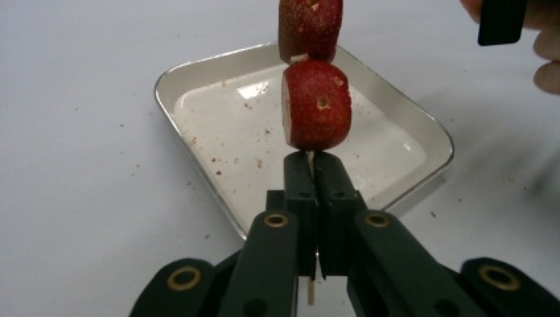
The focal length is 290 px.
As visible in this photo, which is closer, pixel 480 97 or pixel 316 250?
pixel 316 250

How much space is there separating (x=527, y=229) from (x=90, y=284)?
0.757 ft

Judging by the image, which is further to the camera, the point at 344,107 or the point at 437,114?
the point at 437,114

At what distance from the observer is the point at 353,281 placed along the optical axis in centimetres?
7.3

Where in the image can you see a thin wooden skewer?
[311, 291]

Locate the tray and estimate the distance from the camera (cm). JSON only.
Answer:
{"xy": [225, 124], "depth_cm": 18.3}

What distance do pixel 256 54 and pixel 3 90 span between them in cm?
16.6

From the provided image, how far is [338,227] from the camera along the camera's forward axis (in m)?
0.075

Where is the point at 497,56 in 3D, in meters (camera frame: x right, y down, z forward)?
(0.234, -0.111, 0.307)

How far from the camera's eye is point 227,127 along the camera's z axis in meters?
0.182

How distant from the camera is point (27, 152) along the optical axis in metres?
0.155

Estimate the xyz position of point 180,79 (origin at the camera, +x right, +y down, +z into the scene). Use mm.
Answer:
(-67, -53, 191)

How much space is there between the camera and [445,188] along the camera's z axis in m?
0.179

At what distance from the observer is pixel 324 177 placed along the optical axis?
86mm

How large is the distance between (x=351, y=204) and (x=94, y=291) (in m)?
0.113

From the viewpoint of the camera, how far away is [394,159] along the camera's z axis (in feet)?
0.606

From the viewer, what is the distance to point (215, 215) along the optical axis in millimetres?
146

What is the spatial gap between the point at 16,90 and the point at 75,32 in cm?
7.5

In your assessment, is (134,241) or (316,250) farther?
(134,241)
